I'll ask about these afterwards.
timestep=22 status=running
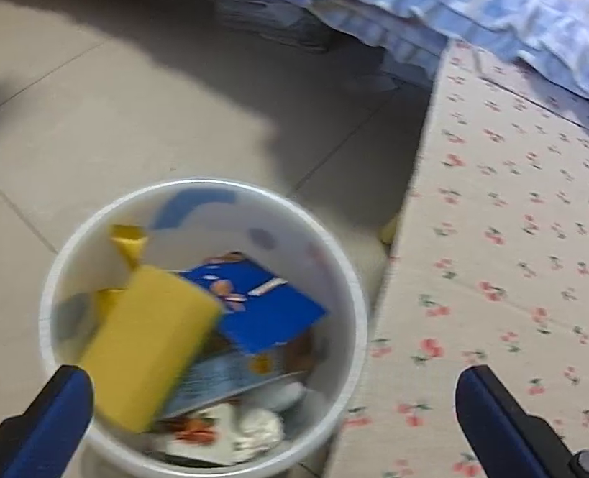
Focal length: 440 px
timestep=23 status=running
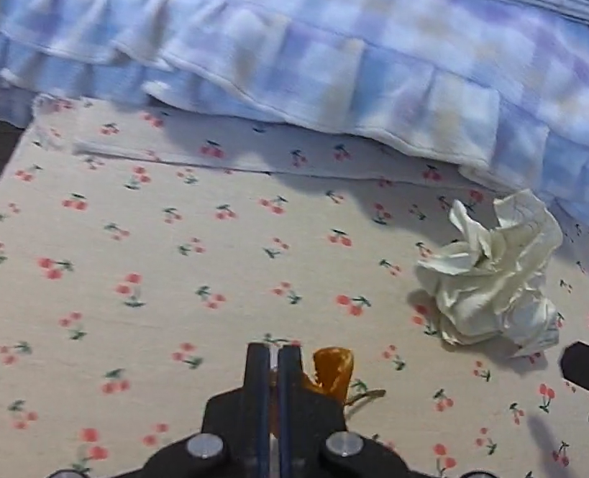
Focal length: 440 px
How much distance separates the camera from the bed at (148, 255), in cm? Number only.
21.3
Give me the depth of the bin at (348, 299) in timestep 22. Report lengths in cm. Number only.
25.4
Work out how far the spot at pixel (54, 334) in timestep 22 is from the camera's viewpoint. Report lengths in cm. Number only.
21.0
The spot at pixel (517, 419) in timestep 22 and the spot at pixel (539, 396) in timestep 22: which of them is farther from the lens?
spot at pixel (539, 396) in timestep 22
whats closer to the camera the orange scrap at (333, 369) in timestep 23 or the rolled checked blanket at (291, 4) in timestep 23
orange scrap
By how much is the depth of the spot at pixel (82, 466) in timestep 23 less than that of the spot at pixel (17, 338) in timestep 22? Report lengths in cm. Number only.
35.2
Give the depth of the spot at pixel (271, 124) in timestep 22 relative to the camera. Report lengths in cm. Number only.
76.7
